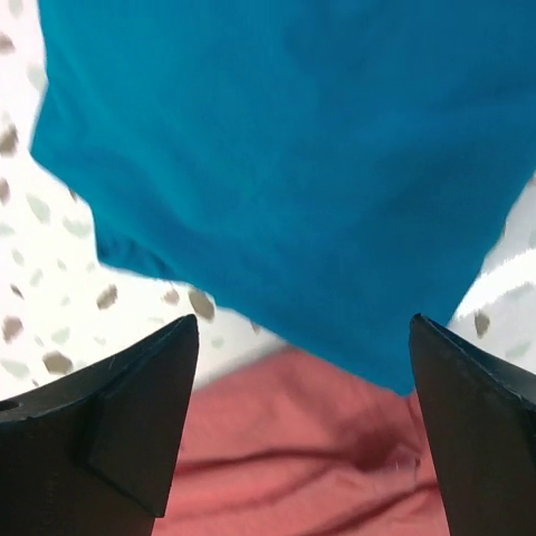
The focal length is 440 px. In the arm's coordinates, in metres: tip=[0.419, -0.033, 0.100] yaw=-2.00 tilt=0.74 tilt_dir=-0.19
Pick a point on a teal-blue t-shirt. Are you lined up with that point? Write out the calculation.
Teal-blue t-shirt: pixel (314, 161)
Where the gripper would land if lowered vertically: (338, 284)
Error right in the image ~ -0.010 m
Error up in the image ~ 0.061 m
Image right, in the arm's axes = (cos(yaw), sin(yaw)) = (cos(-2.00), sin(-2.00)) = (-0.416, -0.909)
Image up, in the arm's axes = (-sin(yaw), cos(yaw)) = (0.909, -0.416)
Move = error right * image right + error up * image up = -0.010 * (-0.416, -0.909) + 0.061 * (0.909, -0.416) = (0.060, -0.016) m
Goal = tip + move = (0.419, -0.033) + (0.060, -0.016) = (0.479, -0.049) m
Distance to move = sqrt(0.060**2 + (-0.016)**2) = 0.062 m
Lined up (within 0.02 m)? 0.062 >= 0.02, so no
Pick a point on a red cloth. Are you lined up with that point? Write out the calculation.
Red cloth: pixel (299, 449)
Where the gripper would land if lowered vertically: (338, 284)
Error right in the image ~ -0.024 m
Error up in the image ~ -0.102 m
Image right, in the arm's axes = (cos(yaw), sin(yaw)) = (cos(-2.00), sin(-2.00)) = (-0.416, -0.909)
Image up, in the arm's axes = (-sin(yaw), cos(yaw)) = (0.909, -0.416)
Move = error right * image right + error up * image up = -0.024 * (-0.416, -0.909) + (-0.102) * (0.909, -0.416) = (-0.083, 0.064) m
Goal = tip + move = (0.419, -0.033) + (-0.083, 0.064) = (0.336, 0.031) m
Distance to move = sqrt((-0.083)**2 + 0.064**2) = 0.105 m
Lined up (within 0.02 m)? 0.105 >= 0.02, so no
